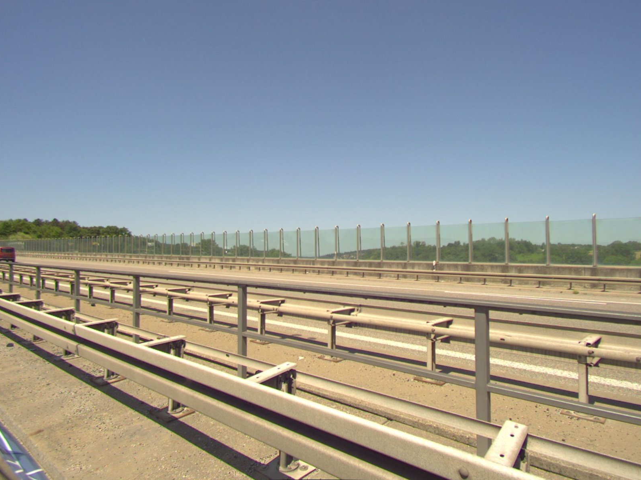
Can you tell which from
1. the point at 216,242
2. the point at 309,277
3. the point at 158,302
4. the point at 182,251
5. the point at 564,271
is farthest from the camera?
the point at 182,251

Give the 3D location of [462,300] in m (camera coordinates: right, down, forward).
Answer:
(5.15, 2.12, 14.50)

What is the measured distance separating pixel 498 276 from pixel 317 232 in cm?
1401

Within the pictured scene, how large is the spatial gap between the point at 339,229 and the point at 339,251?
5.31 feet

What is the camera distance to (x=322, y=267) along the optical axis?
30.4 m

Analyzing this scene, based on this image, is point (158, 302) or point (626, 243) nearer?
point (158, 302)

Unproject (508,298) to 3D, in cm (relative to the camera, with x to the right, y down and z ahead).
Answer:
(738, 223, 1573)

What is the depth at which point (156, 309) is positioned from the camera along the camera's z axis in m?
9.58

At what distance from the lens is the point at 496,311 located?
11.3m

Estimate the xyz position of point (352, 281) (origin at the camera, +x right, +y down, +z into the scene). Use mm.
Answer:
(2112, 2633, 26309)

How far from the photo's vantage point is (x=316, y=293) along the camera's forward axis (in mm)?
16049

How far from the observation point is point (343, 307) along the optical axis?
11.5 meters

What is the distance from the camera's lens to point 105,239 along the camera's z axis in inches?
2309

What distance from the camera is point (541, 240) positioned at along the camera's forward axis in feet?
68.3

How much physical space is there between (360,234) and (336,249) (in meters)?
2.36

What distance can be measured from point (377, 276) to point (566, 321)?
1774 cm

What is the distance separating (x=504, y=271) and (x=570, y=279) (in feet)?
11.4

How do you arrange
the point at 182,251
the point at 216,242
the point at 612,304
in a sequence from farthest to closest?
the point at 182,251 > the point at 216,242 > the point at 612,304

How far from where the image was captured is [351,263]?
2867 centimetres

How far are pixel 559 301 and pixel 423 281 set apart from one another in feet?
33.8

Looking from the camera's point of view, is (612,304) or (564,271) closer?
(612,304)

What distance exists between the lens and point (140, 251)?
1990 inches

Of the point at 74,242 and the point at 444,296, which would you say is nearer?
the point at 444,296
